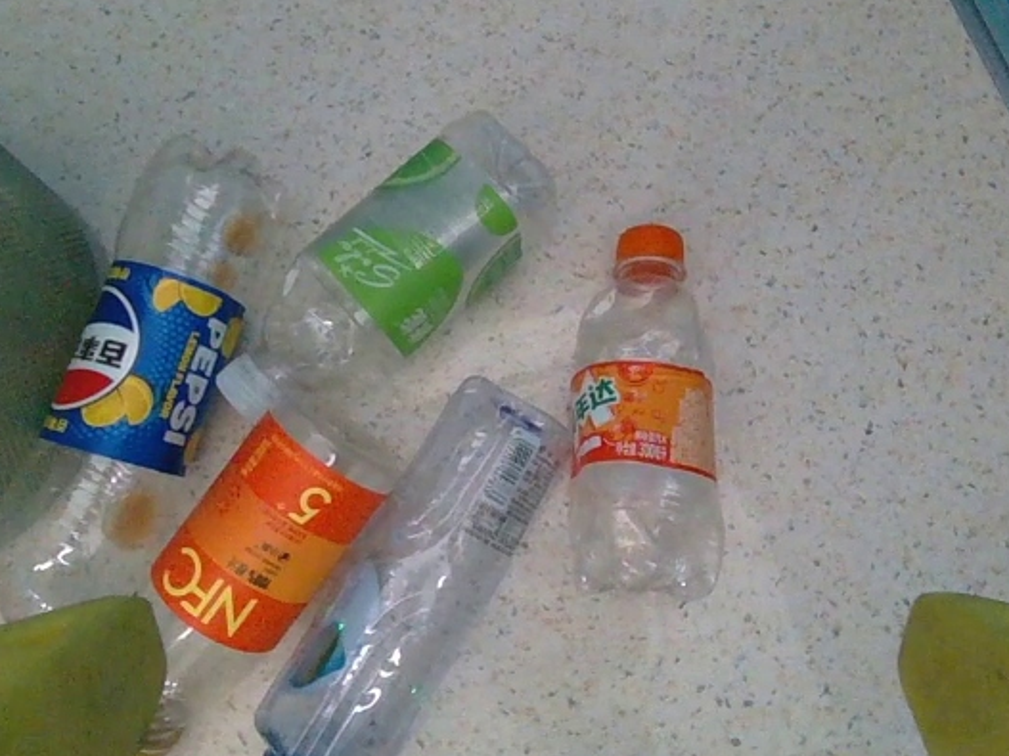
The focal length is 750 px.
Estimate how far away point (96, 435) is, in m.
0.283
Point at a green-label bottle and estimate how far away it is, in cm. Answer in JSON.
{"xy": [410, 255], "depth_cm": 29.9}
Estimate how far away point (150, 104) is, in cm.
38.7
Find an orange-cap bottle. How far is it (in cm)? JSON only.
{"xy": [644, 444], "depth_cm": 27.6}
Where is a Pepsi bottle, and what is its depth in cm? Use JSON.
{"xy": [133, 368], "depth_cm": 29.0}
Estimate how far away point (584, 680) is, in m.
0.309
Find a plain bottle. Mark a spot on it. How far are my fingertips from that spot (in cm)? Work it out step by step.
Where the fingertips would meet: at (529, 634), depth ≈ 9.3 cm
Plain bottle: at (410, 617), depth ≈ 27.8 cm
Ahead = object depth − fingertip depth = 27.8 − 9.3 = 18.5 cm
Right of the fingertips ≈ -4.1 cm
Down from the fingertips ≈ 6.2 cm
Total distance = √(ahead² + right² + down²) = √(18.5² + (-4.1)² + 6.2²) = 19.9 cm
